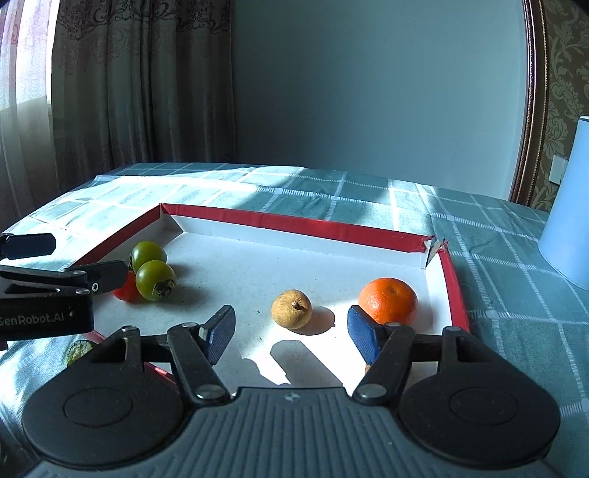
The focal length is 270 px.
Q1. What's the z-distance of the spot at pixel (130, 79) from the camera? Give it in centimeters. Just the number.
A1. 69.6

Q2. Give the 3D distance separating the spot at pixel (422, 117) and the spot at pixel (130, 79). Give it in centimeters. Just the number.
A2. 102.2

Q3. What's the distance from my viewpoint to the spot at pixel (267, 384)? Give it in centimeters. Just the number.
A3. 15.6

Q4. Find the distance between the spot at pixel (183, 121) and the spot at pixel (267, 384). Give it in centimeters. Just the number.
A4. 113.6

